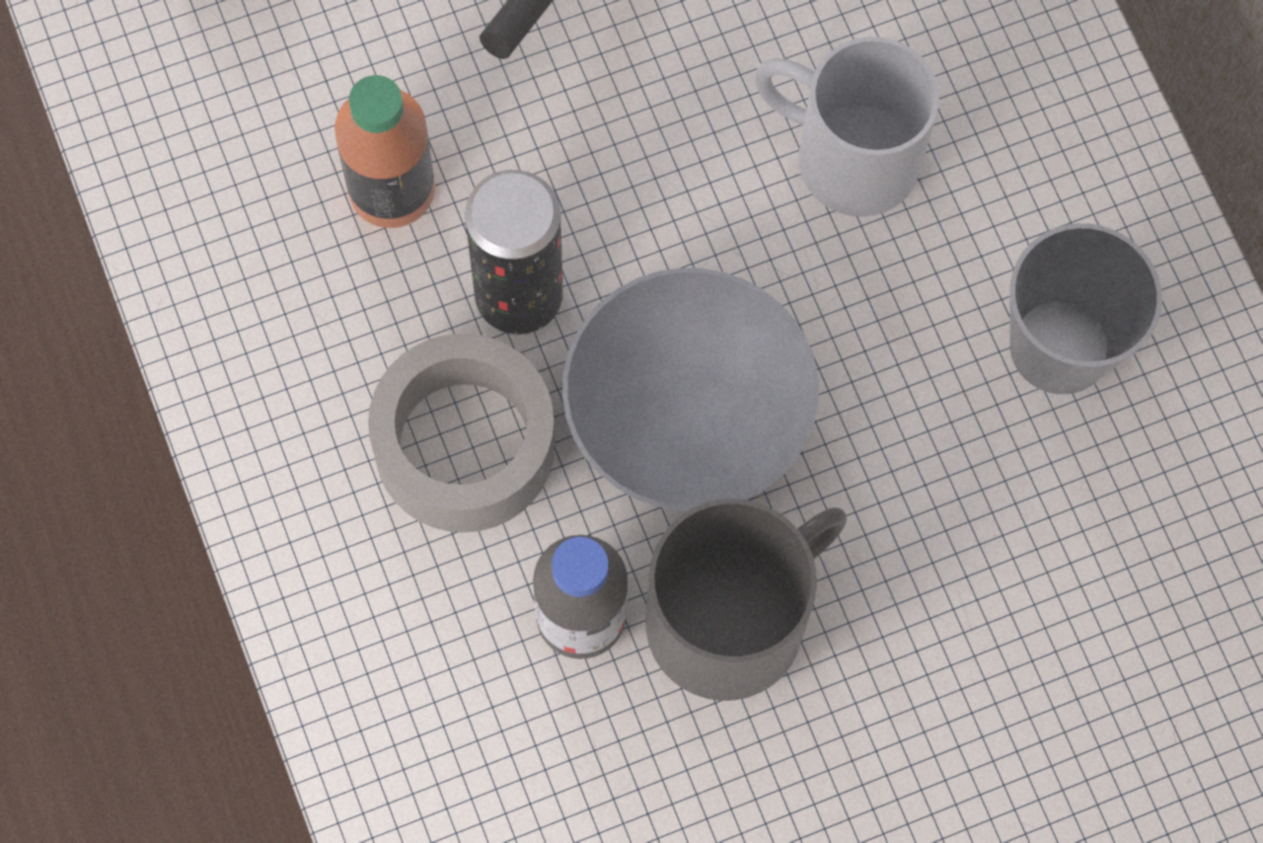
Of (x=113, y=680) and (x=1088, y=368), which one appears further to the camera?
(x=113, y=680)

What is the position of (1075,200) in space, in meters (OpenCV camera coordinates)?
(0.270, -0.134, 1.649)

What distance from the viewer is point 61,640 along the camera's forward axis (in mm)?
2238

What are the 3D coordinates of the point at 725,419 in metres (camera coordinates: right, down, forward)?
(0.056, -0.001, 1.599)

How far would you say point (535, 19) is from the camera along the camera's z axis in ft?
5.290

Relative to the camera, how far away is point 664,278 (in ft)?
5.191

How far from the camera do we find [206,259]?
64.17 inches

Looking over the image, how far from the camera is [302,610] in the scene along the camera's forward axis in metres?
1.565

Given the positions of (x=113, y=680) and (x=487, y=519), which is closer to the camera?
(x=487, y=519)

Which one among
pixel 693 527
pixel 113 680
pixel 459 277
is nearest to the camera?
pixel 693 527

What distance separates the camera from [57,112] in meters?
1.658

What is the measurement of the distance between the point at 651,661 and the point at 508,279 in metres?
0.235

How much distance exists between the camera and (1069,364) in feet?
5.002

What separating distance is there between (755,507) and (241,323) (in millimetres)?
346

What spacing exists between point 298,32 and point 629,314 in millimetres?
284

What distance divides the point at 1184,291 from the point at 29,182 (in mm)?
1134

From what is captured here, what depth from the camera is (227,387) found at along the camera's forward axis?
1605 millimetres

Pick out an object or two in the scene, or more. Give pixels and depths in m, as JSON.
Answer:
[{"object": "mug", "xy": [733, 595], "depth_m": 1.567}, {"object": "bottle", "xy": [580, 596], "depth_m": 1.463}]
